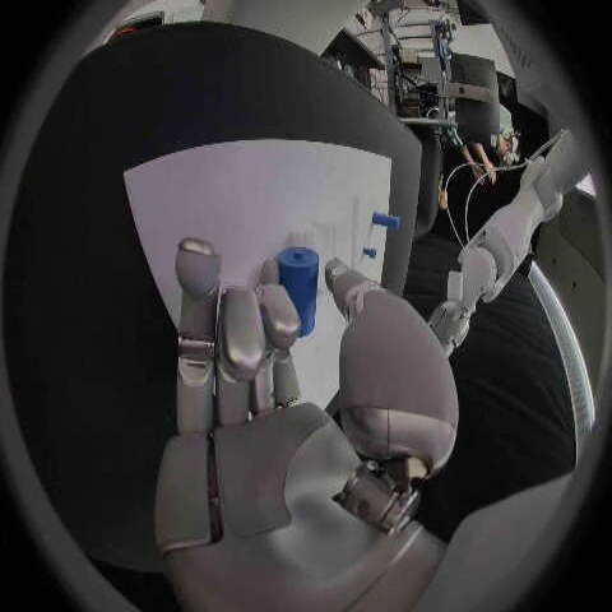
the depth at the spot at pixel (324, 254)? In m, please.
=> 0.196
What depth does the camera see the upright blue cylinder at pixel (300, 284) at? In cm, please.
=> 13.5
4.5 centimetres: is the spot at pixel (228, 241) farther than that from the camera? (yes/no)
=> Yes.
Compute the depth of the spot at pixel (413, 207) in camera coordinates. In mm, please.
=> 520
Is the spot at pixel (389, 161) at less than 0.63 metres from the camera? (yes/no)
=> Yes.
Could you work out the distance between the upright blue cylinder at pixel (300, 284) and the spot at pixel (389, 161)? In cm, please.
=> 31.3
